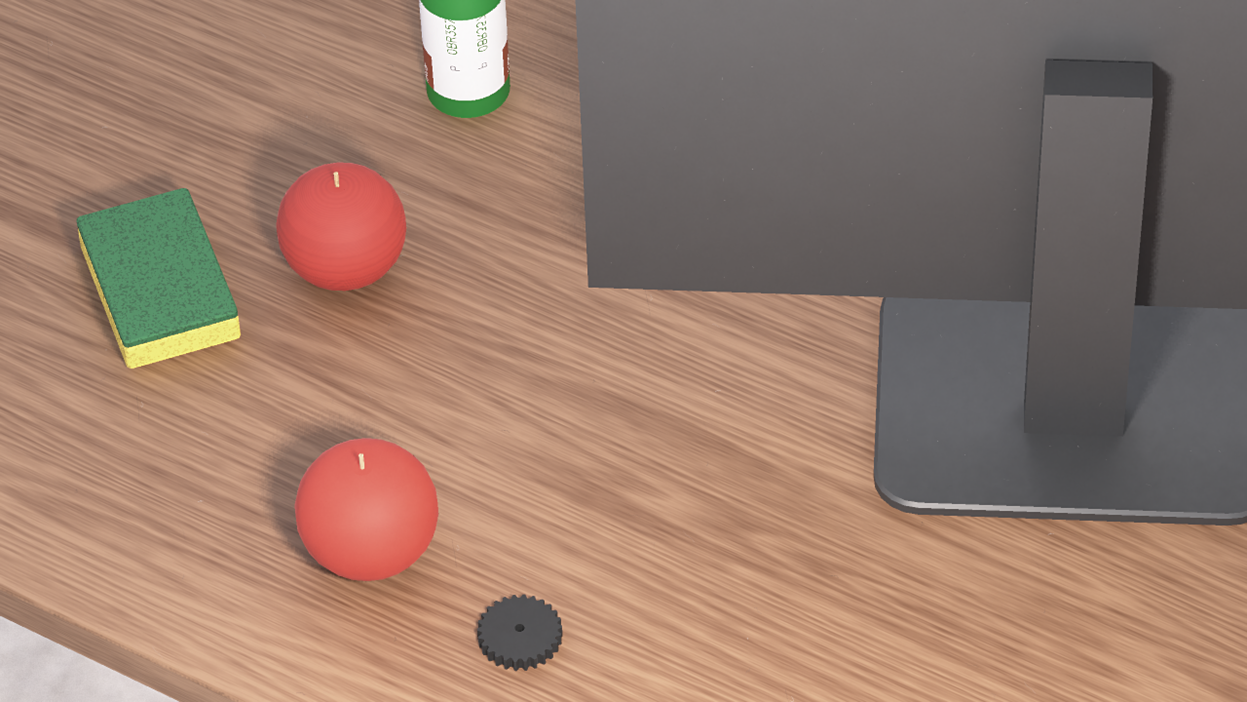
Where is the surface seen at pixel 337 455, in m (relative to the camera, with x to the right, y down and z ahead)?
(-0.154, 0.057, 2.528)

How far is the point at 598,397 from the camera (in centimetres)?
264.1

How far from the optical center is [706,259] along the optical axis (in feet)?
8.371

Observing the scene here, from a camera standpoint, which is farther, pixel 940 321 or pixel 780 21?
pixel 940 321

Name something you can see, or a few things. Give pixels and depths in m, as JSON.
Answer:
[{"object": "sponge", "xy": [158, 278], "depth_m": 2.675}]

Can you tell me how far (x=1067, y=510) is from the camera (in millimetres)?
2568

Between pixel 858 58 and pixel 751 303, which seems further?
pixel 751 303

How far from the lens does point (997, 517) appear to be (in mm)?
2574

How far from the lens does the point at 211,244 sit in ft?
8.939

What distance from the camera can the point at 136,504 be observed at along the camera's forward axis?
8.523 feet

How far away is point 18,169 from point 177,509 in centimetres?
28.3

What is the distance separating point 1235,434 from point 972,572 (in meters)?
0.173

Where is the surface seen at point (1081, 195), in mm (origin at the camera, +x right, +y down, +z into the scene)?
(240, -81, 2454)

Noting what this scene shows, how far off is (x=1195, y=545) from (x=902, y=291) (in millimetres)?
212

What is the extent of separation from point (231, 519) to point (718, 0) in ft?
1.394

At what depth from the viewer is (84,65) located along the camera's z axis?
2.822m

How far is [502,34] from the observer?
2754 millimetres

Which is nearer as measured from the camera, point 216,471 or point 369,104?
point 216,471
